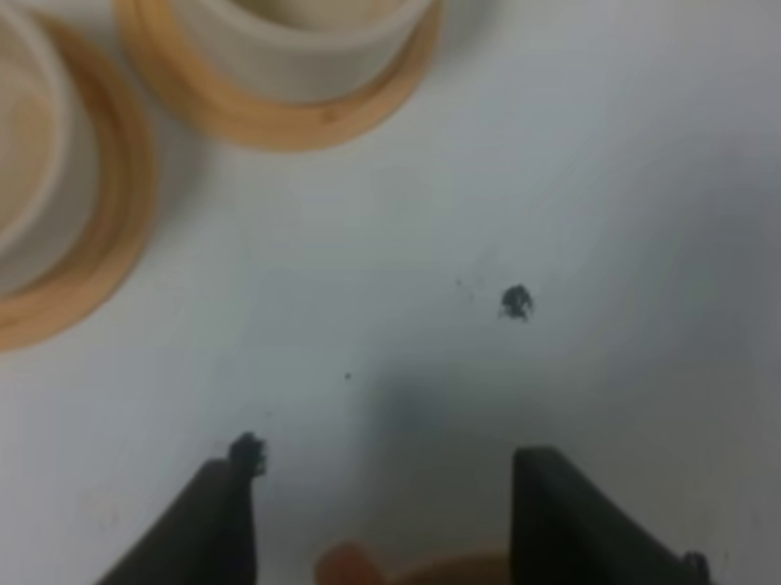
Your fingertips get to the handle at pixel [352, 582] if you move the hand 0.0 cm left, 5.8 cm down and 4.4 cm forward.
